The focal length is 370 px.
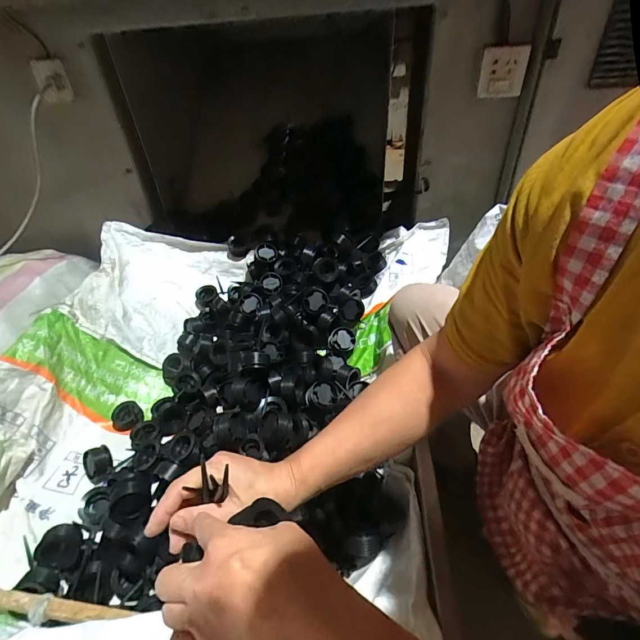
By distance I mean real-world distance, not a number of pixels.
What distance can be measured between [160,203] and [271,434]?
85.6 cm

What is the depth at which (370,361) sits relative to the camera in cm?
79.9

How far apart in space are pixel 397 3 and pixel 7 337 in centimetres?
106.9

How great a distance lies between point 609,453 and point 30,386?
91.5cm

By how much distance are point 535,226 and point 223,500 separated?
1.056ft

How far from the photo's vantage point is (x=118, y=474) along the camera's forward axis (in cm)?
66.8

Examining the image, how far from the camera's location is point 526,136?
28.45 inches

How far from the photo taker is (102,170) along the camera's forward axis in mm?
1124

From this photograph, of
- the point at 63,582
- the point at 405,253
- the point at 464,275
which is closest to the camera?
the point at 63,582

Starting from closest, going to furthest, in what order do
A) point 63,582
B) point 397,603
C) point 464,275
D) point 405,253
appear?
point 397,603 < point 63,582 < point 464,275 < point 405,253

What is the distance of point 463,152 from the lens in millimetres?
855

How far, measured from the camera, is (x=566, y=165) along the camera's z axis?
0.229 metres

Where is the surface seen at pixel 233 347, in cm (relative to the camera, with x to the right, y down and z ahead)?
(-18.1, 5.8, 77.3)

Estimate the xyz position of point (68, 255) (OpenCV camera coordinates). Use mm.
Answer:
(-754, -193, 1106)

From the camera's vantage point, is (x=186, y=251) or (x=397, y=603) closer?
(x=397, y=603)

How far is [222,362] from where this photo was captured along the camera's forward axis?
2.820 ft

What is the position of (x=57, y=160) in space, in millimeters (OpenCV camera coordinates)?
(-790, -481, 1110)

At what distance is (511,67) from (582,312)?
0.658 meters

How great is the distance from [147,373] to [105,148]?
66.8 centimetres

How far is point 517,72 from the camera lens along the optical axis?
68.0cm

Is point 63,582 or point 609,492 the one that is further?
point 63,582

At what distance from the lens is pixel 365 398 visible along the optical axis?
38.3cm

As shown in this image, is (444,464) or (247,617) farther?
(444,464)
